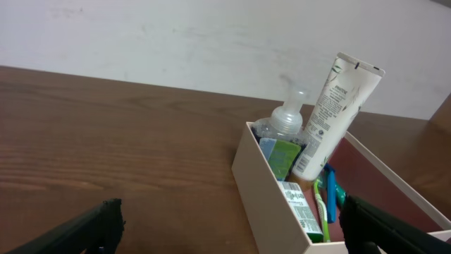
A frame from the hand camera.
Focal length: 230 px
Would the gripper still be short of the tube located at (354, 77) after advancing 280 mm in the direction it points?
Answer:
no
